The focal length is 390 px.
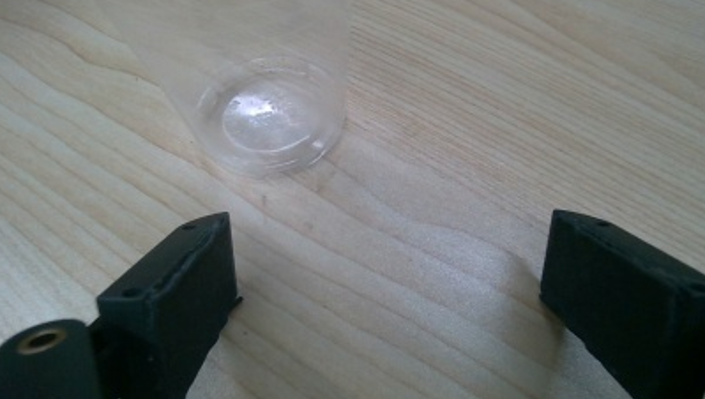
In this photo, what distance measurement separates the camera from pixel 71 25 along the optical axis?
0.506 feet

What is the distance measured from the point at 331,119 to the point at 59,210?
8.6 centimetres

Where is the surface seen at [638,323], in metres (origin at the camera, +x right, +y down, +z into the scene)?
(0.047, 0.020, 0.062)

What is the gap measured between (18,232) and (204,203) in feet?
0.170

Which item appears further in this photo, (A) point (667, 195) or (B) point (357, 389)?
(A) point (667, 195)

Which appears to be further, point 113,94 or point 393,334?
point 113,94

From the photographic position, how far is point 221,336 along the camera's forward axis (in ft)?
0.310

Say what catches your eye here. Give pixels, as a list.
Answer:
- glass (272, 115)

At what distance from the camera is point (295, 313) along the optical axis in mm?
97

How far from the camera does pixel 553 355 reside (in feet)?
0.304

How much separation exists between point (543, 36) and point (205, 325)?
15.7 centimetres

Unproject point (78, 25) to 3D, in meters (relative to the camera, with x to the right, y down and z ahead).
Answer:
(-0.110, -0.070, 0.154)

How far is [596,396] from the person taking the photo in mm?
88

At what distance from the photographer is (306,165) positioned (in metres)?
0.119

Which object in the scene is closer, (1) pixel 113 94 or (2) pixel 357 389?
(2) pixel 357 389

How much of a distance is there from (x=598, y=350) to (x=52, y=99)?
175 millimetres

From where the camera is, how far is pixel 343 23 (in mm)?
152

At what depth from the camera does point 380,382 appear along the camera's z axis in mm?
90
